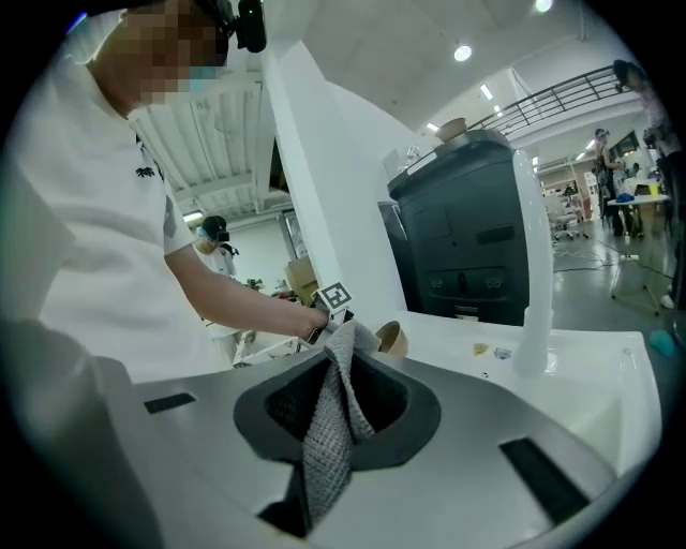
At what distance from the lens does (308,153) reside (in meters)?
0.481

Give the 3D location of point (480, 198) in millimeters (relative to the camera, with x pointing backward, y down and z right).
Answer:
(-390, -228, 432)

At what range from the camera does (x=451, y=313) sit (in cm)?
59.9

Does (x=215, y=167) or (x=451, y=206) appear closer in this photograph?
(x=451, y=206)

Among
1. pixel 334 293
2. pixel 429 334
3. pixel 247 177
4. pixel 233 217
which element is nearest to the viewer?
pixel 334 293

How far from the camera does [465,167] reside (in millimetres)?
389

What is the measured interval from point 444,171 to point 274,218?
3429 mm

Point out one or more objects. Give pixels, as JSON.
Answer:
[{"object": "cloth", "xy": [327, 430]}]

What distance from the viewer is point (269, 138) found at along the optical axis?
1.499 meters

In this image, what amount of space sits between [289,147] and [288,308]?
0.655 meters

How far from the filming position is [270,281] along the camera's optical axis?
3146mm

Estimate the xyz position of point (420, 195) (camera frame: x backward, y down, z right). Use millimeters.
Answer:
(-572, -302, 311)

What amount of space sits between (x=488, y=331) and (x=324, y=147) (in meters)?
0.769

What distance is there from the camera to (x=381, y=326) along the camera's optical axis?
57.1 cm

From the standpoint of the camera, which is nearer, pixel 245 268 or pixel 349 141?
pixel 349 141

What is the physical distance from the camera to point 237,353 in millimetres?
632

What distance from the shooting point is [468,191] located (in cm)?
41.2

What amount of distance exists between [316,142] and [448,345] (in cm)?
77.7
